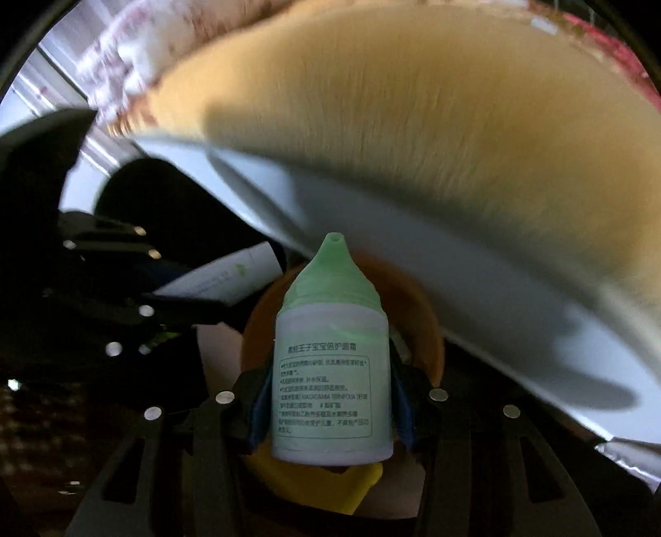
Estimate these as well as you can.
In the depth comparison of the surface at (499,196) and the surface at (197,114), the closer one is the surface at (499,196).
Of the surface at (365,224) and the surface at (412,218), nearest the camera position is the surface at (412,218).
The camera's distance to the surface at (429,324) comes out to 25.6 cm.
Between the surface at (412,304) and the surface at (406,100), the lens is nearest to the surface at (406,100).
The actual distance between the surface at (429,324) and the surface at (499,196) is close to 20.8 cm.
